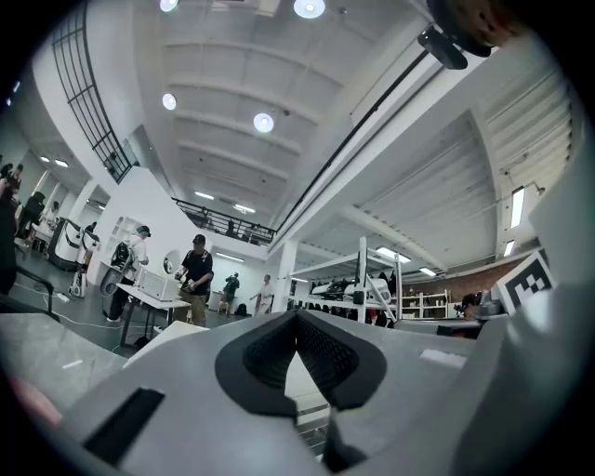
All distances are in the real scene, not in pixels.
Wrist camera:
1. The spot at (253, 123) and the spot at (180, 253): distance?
4.65 m
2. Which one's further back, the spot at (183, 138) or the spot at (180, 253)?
the spot at (183, 138)
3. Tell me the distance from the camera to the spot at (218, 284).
4.72 m
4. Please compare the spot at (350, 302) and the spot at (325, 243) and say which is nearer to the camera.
the spot at (350, 302)
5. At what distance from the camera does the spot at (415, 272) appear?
3.85 m
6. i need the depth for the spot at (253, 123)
3.88 m
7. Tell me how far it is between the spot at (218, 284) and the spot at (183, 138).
6.20 m
